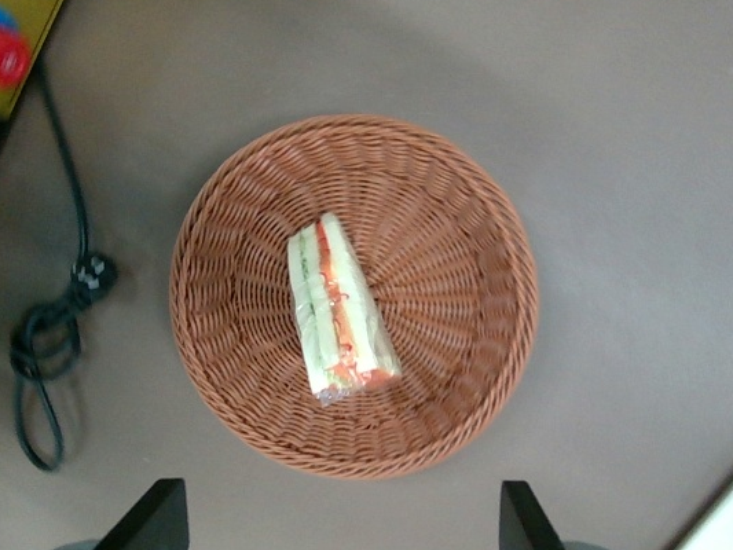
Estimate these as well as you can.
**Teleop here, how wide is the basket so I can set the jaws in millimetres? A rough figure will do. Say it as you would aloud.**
two hundred ninety-three millimetres

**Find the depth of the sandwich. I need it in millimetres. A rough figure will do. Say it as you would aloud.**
three hundred seventy-four millimetres

